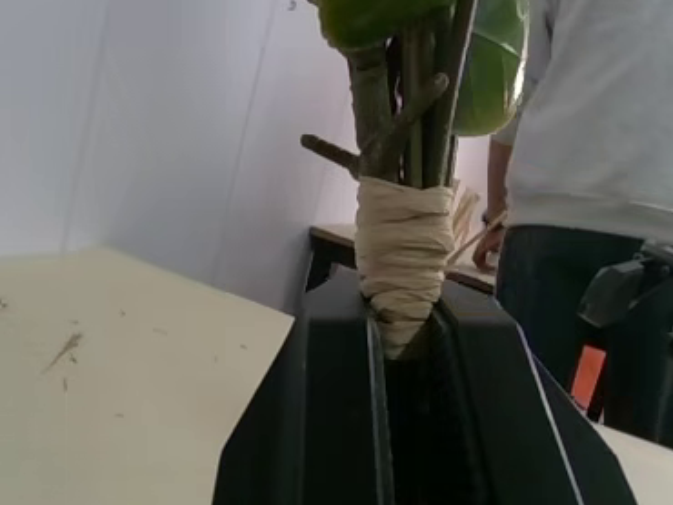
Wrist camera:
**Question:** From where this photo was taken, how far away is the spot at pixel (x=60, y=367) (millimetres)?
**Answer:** 498 millimetres.

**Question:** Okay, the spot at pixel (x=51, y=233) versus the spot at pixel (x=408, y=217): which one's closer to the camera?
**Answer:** The spot at pixel (x=408, y=217).

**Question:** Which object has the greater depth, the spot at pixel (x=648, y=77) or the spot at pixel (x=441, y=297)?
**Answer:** The spot at pixel (x=648, y=77).

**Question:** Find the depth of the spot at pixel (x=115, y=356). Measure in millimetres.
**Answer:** 542 millimetres.

